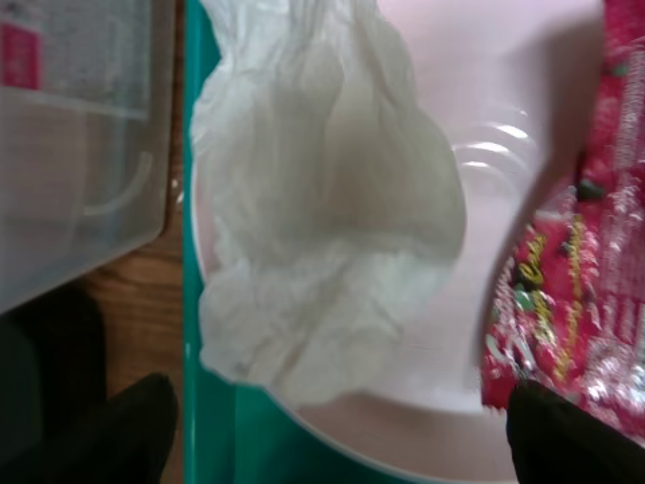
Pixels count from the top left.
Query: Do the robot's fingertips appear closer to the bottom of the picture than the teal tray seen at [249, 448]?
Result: no
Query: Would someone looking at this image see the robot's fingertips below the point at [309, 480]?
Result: no
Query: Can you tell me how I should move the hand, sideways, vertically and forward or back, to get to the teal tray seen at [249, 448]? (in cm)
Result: 4 cm left, then 9 cm down, then 6 cm forward
